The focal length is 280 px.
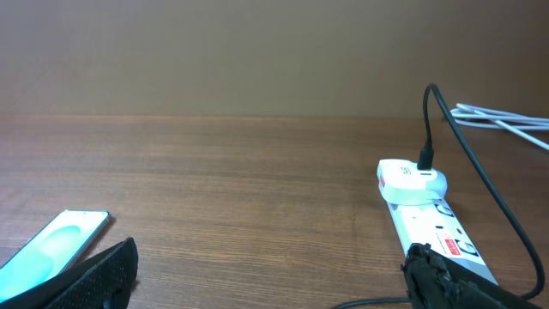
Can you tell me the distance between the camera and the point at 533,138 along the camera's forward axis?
490 mm

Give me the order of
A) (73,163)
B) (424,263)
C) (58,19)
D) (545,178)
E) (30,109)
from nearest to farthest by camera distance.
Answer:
(424,263)
(545,178)
(73,163)
(58,19)
(30,109)

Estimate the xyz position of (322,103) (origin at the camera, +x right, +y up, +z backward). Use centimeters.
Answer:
(11.0, 11.0, -60.8)

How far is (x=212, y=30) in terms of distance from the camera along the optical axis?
0.548m

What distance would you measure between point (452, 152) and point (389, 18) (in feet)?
0.881

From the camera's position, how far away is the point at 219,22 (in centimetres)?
54.0

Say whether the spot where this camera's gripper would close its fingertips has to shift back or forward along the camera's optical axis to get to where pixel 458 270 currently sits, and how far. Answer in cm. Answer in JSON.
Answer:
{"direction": "back", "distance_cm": 2.3}

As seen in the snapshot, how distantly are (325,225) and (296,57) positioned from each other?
362 millimetres

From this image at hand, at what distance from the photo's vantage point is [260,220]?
1.130ft

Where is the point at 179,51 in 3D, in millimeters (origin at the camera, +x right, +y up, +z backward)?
(-190, 212, -574)

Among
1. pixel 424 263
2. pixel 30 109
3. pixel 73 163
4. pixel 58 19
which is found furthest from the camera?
pixel 30 109

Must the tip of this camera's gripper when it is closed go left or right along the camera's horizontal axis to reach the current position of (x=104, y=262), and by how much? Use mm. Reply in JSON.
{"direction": "left", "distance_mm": 46}

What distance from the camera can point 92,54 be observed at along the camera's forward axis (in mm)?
591

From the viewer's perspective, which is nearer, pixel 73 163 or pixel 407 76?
pixel 73 163

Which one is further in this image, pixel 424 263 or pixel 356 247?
pixel 356 247

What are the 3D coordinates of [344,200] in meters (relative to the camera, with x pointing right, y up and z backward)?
(0.098, -0.063, -0.374)

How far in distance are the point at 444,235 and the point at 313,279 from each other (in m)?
0.142

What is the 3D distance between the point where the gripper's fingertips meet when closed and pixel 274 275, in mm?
200

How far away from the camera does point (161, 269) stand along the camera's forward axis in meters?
0.284

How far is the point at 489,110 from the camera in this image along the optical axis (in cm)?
57.5

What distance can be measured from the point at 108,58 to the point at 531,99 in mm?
893

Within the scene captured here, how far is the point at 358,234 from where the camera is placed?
0.320 meters

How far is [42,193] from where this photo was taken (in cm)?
40.1

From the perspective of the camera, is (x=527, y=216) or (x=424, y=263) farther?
(x=527, y=216)

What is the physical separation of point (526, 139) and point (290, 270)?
52.0 centimetres

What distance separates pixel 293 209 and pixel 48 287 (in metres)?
0.310

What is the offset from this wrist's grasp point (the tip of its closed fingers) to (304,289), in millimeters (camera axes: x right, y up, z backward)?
(32, -93, -167)
